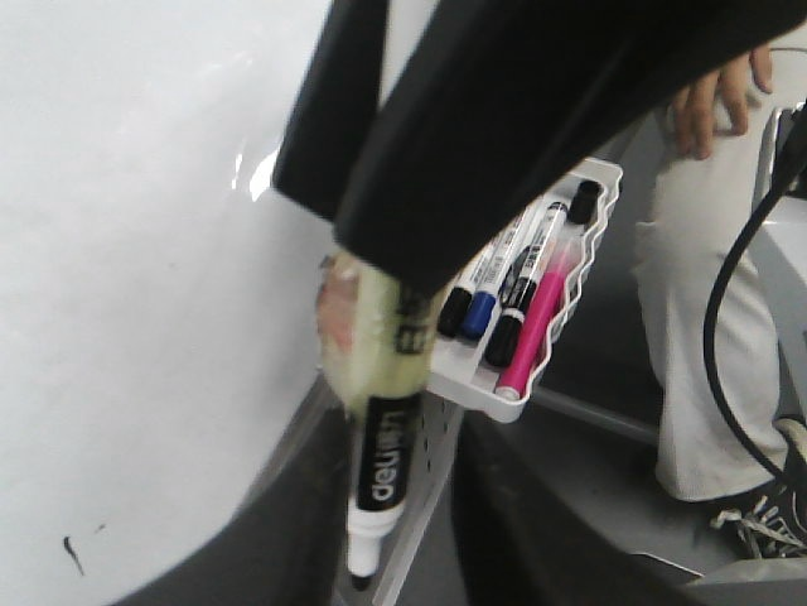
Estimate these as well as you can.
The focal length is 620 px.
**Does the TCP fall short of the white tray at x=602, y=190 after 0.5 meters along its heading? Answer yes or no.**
No

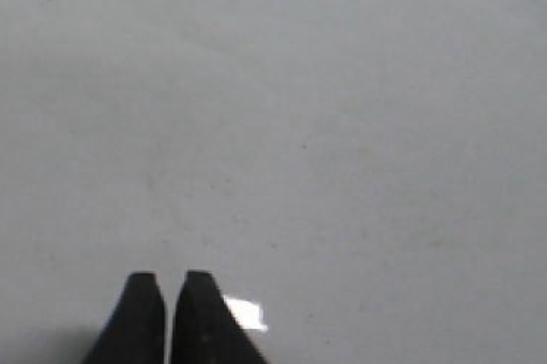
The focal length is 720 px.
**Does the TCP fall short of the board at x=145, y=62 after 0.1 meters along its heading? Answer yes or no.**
No

